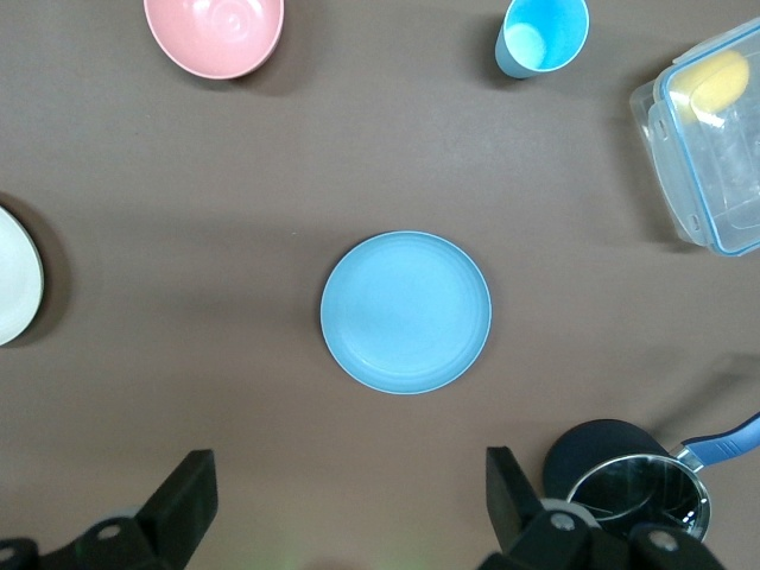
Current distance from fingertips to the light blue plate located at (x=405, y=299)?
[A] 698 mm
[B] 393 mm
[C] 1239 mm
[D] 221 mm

[B]

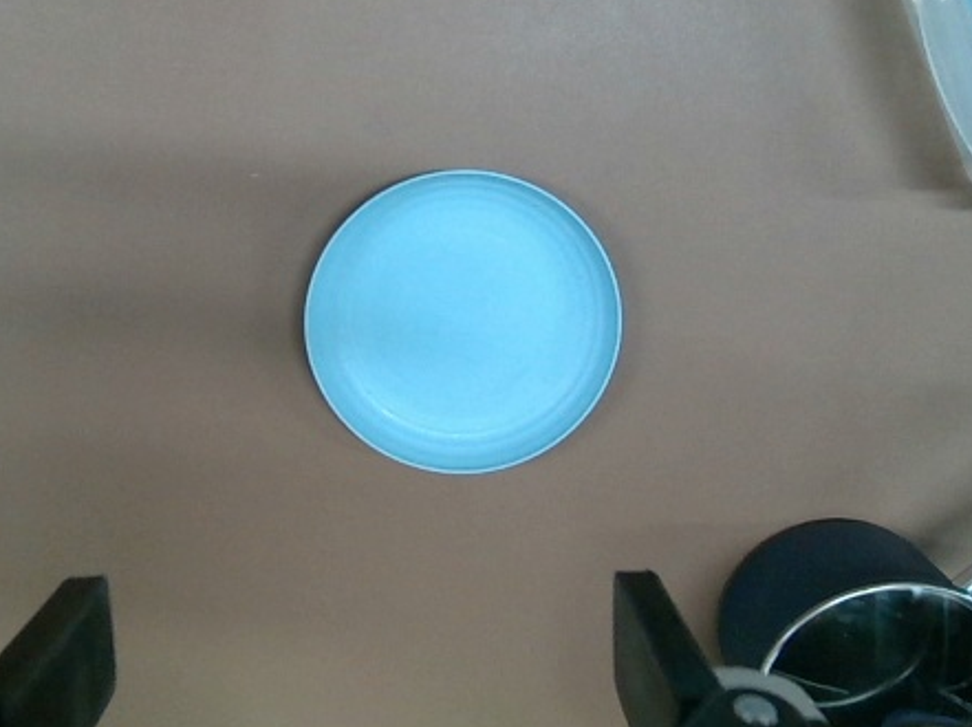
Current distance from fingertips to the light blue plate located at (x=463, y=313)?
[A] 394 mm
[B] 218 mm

[A]

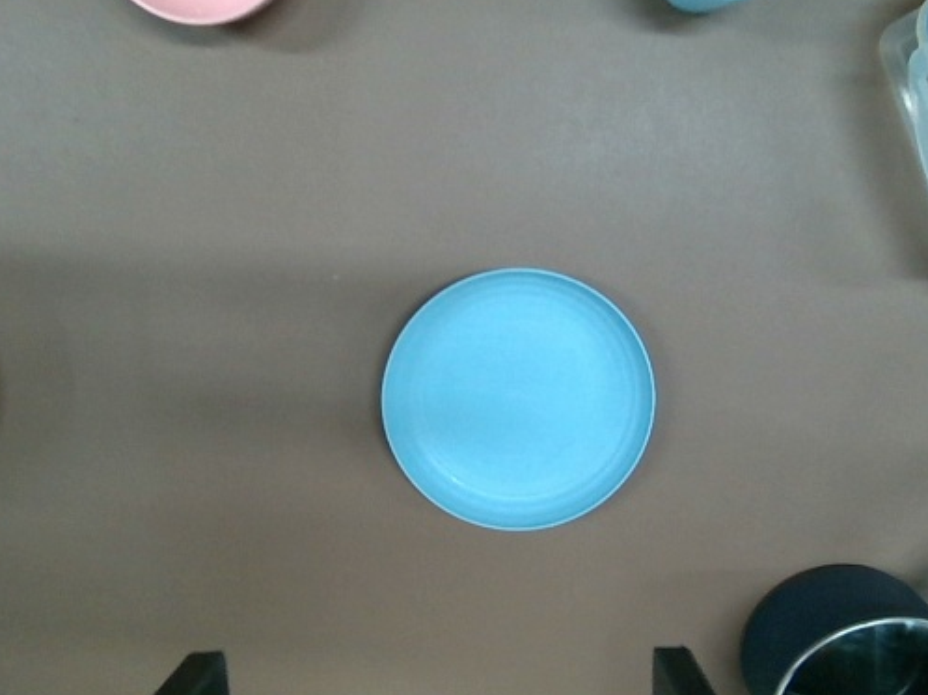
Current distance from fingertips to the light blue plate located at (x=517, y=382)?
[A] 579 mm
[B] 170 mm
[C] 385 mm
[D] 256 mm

[C]

